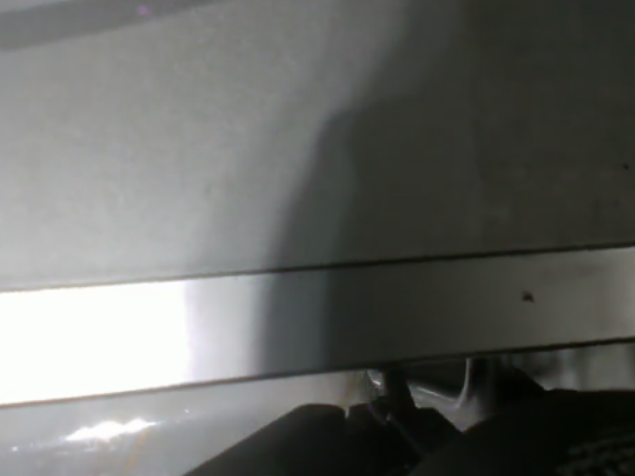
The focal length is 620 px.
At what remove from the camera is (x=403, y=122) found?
146 mm

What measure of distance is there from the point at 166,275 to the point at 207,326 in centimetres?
1.4

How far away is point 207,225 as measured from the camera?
0.449 ft

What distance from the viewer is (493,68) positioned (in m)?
0.15

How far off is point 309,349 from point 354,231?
2.8 cm

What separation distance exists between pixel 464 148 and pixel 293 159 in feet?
0.14

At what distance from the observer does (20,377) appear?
0.13 m

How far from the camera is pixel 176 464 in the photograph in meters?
0.39

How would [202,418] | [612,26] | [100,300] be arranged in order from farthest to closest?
[202,418]
[612,26]
[100,300]

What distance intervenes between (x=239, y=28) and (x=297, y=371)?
7.8cm

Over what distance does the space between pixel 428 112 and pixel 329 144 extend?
2.5 centimetres

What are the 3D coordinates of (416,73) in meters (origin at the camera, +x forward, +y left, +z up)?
(0.148, -0.023, 0.039)

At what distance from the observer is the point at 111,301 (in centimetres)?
13.3

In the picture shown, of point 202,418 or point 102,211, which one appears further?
point 202,418

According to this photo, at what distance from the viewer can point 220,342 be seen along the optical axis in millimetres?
135

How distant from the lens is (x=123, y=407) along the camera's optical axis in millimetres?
387

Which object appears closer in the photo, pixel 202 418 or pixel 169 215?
pixel 169 215

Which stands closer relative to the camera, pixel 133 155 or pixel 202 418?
pixel 133 155

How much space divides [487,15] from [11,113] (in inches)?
4.36

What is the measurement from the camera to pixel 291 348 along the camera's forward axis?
137 mm

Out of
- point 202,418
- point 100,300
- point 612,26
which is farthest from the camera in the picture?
point 202,418

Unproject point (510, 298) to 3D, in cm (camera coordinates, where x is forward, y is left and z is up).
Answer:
(14.6, -4.5, -1.4)

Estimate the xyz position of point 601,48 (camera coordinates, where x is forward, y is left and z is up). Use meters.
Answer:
(0.156, -0.072, 0.048)
